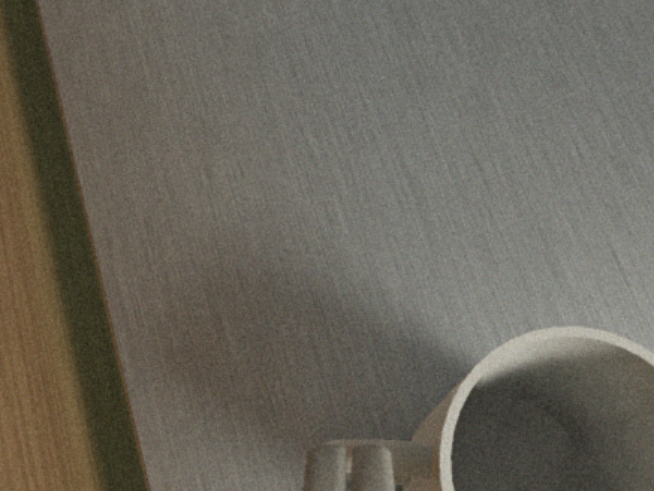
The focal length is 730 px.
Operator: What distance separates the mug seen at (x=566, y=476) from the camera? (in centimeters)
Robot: 29.8 cm
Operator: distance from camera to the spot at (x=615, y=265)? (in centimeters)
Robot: 33.4 cm
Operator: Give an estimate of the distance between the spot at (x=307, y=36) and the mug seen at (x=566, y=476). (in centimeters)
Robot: 24.3 cm
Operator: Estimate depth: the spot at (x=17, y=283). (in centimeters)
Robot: 31.4 cm
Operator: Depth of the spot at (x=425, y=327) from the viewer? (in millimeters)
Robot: 325 mm
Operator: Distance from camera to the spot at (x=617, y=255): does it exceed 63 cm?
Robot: no
